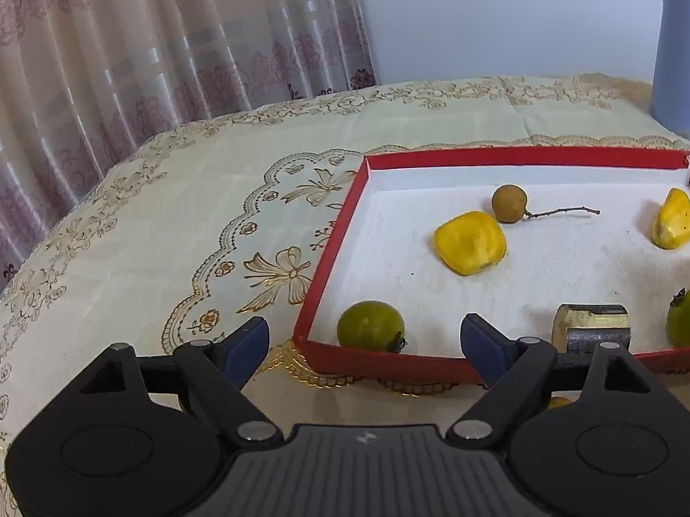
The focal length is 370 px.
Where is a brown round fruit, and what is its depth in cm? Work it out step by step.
Position in the image: (509, 201)
Edge pixels: (509, 184), (509, 223)
Apparent size = 223 - 184 = 39 px
Physical size ≈ 2.8 cm
Distance = focal length * physical size / apparent size = 370 * 2.8 / 39 = 26.6 cm
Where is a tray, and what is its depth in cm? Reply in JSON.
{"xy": [580, 258], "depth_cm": 21.8}
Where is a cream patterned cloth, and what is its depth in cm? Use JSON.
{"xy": [206, 232], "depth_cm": 33.2}
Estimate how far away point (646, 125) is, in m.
0.350
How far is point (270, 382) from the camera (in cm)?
19.4
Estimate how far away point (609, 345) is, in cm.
8.3
